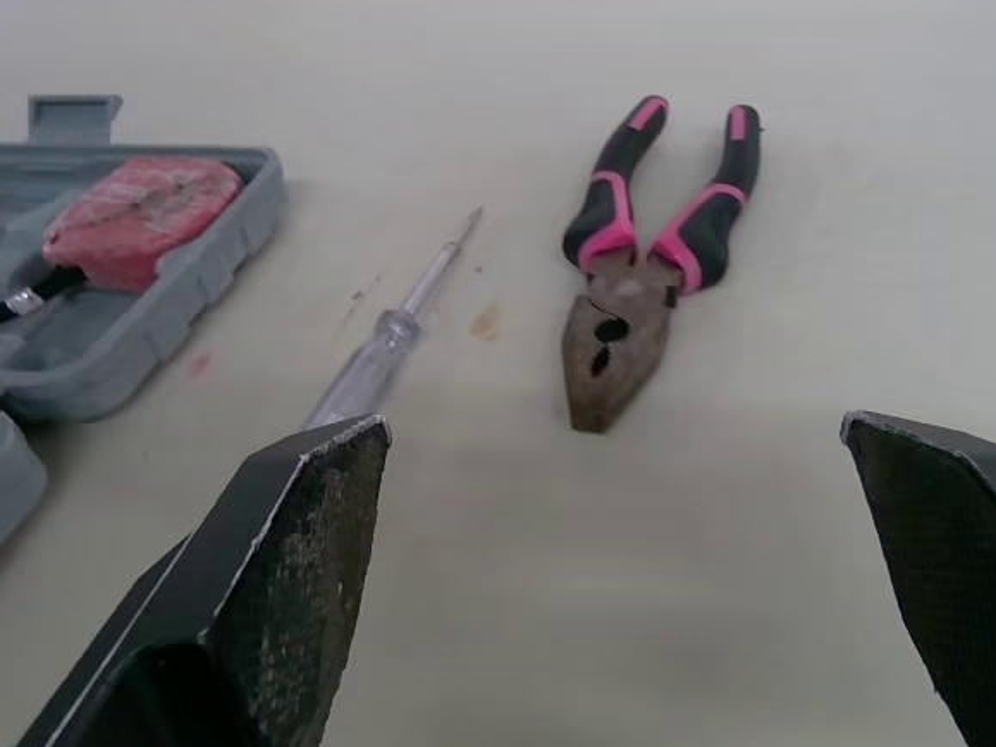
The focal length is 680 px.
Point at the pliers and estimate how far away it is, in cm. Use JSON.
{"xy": [616, 327], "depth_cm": 17.2}
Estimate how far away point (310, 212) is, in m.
0.237
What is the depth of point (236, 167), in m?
0.243
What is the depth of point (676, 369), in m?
0.169
